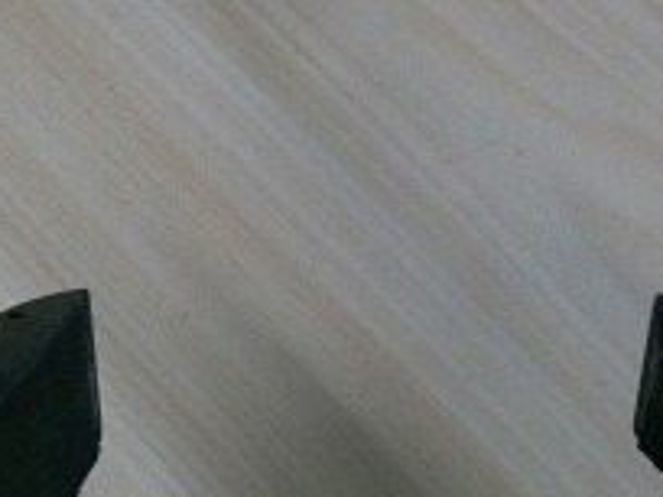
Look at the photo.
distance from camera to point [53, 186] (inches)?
6.0
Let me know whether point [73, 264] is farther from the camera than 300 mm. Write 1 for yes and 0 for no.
0
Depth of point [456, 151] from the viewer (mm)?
160
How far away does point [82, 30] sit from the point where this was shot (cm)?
16.2
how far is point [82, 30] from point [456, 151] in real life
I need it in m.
0.090
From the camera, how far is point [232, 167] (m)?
0.156
